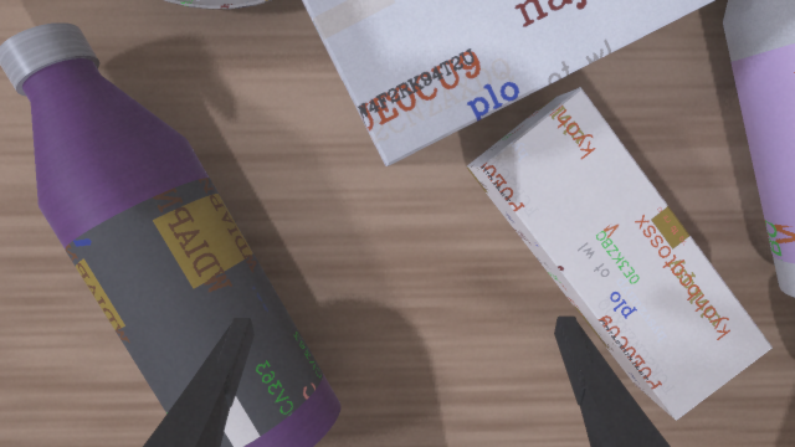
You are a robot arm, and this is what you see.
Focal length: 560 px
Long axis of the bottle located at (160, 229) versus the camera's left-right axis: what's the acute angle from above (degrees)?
62 degrees.
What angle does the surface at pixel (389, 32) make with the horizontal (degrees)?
0 degrees.
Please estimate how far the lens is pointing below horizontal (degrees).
84 degrees.
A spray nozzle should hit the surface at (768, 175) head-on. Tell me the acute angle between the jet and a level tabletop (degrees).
2 degrees.
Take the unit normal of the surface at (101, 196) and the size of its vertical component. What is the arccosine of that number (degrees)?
5 degrees.
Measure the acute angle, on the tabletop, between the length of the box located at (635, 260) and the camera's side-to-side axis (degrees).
51 degrees.
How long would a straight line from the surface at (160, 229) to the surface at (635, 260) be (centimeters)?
17.2 cm.
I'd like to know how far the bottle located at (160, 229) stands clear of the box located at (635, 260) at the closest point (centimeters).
9.3 cm.
